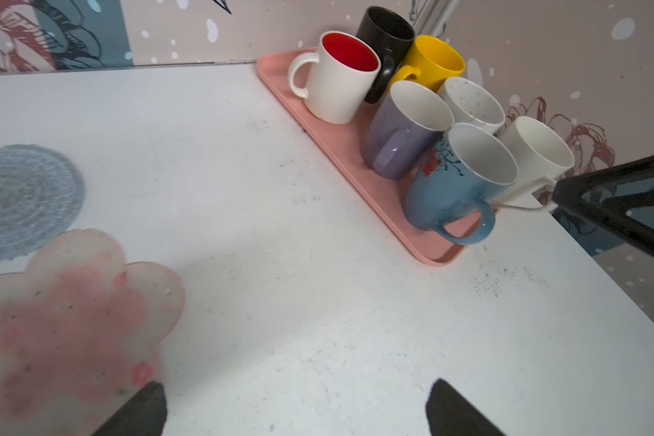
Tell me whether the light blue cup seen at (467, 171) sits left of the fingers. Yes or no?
No
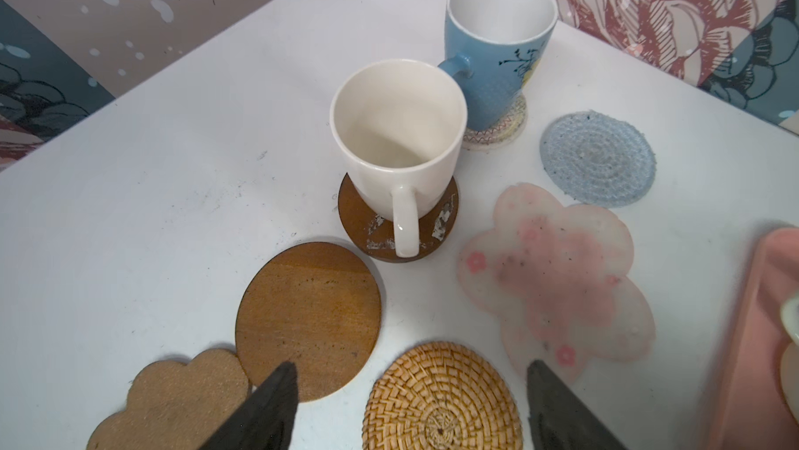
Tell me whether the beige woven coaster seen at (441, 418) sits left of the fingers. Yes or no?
No
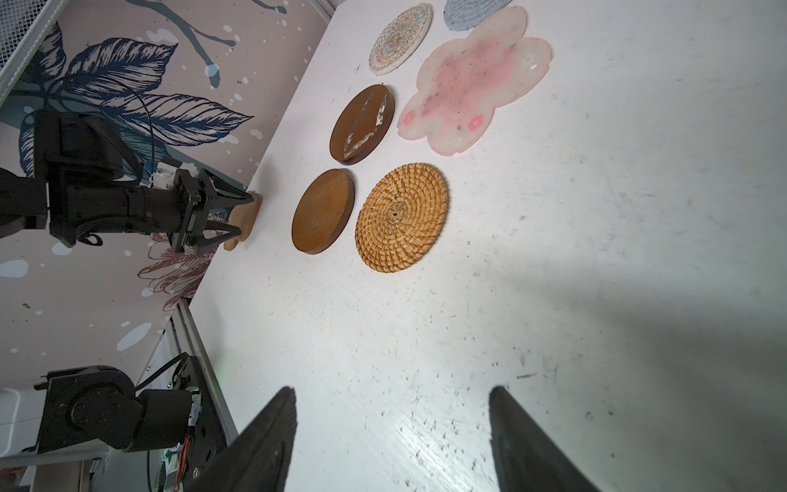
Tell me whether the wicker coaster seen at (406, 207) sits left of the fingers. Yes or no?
No
